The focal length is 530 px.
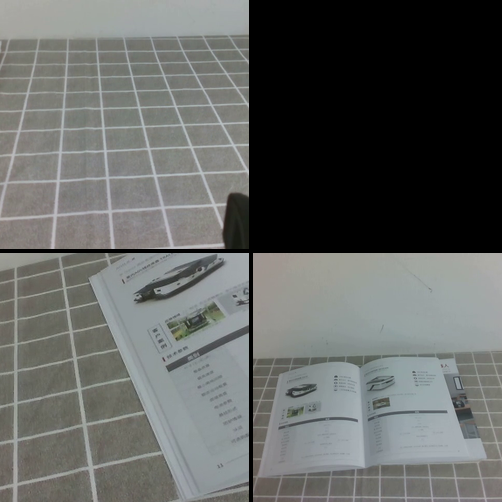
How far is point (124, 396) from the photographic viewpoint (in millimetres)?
386

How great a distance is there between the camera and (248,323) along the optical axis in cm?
39.3

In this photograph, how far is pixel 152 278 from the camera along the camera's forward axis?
0.49 metres

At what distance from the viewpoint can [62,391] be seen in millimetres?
404

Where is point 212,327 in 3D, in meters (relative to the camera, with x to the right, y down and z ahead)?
(0.066, -0.038, 0.404)

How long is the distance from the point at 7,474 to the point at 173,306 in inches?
7.78

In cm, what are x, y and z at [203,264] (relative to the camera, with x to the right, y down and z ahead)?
(6.9, -10.0, 47.3)

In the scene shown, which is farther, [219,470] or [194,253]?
[194,253]

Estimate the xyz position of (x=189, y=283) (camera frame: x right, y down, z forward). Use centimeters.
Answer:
(5.5, -8.1, 46.0)

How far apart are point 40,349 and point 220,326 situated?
0.15 m

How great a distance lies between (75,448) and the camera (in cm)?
35.5

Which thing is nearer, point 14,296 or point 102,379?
point 102,379

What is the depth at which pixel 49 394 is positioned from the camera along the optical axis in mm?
404

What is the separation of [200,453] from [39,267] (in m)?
0.33

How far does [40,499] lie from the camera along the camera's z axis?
0.33 meters

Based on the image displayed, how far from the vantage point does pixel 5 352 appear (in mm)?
459

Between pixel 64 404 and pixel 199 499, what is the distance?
133 millimetres

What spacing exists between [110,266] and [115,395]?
198mm

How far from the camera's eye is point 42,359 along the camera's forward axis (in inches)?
17.38

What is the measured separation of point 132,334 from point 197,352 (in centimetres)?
7.1
